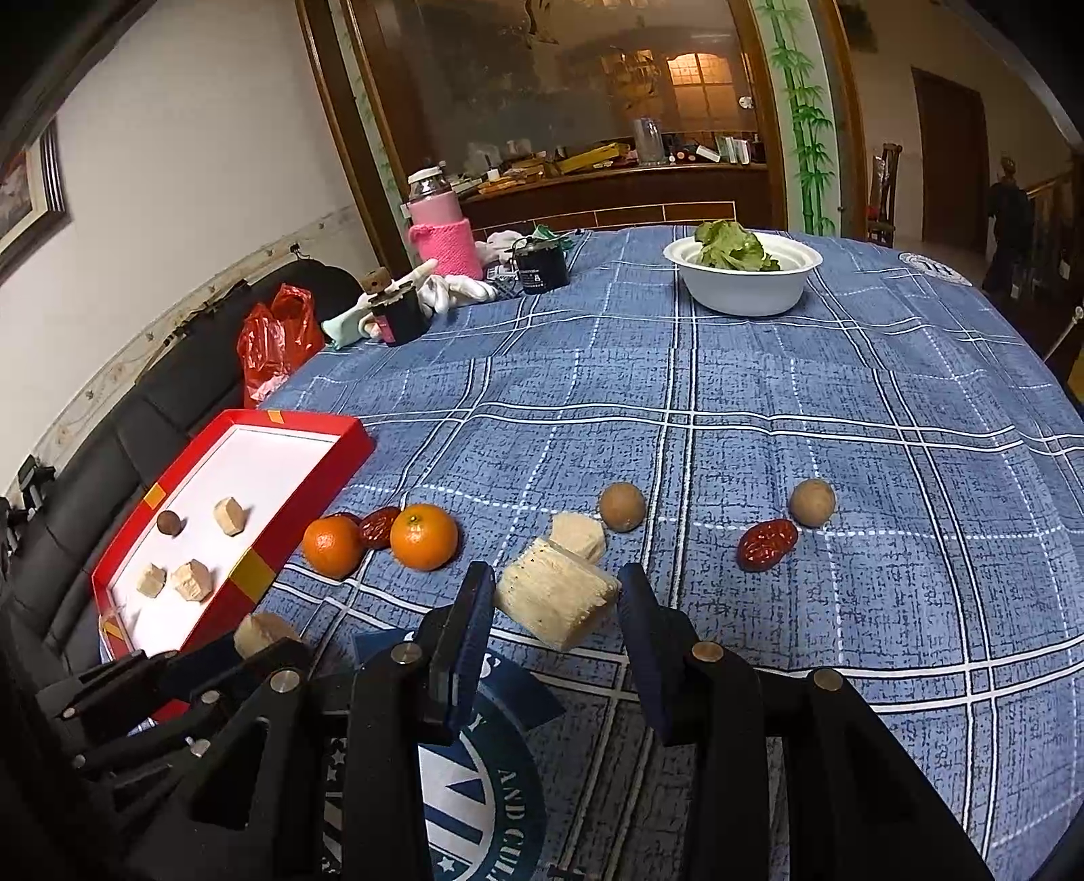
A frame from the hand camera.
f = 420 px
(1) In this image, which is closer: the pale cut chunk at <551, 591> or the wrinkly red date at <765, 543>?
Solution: The pale cut chunk
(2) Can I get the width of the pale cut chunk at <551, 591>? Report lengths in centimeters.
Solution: 2.9cm
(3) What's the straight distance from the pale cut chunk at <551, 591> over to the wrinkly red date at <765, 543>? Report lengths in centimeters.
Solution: 9.9cm
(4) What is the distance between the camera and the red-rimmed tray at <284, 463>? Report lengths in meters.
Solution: 0.298m
